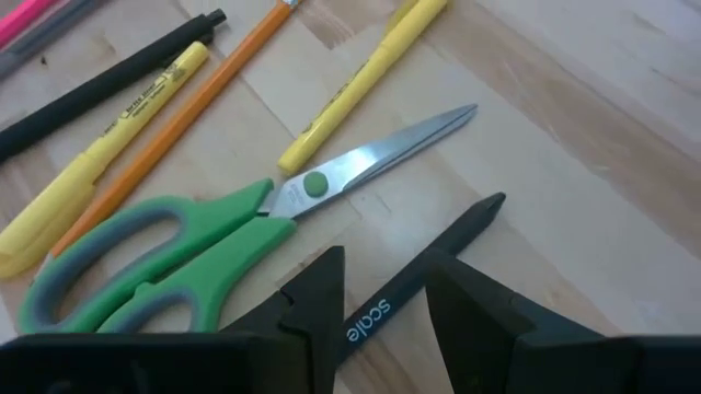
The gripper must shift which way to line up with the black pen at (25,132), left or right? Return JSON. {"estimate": "left"}
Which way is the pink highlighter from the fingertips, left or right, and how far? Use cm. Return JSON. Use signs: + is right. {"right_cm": -19.5}
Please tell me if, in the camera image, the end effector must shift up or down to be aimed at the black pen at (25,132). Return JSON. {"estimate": "up"}
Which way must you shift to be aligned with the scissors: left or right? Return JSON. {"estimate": "left"}
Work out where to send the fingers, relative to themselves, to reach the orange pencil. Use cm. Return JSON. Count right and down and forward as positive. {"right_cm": -11.3, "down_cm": -0.2, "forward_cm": 4.5}
